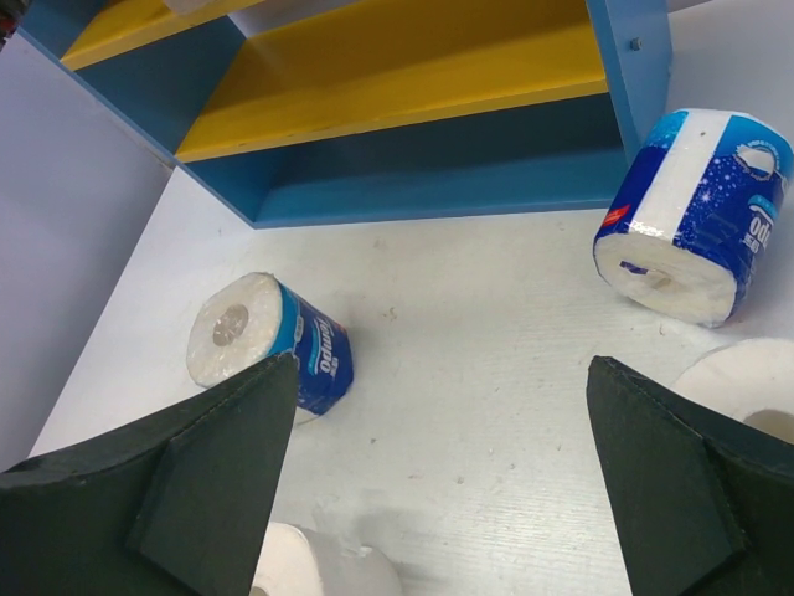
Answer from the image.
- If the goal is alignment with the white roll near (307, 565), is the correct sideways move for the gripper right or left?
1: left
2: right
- 1
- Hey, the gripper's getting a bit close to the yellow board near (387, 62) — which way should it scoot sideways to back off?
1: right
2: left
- 1
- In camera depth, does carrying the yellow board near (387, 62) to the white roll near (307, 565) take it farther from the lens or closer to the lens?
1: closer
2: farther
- 1
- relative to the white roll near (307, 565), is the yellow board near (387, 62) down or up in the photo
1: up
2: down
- 1
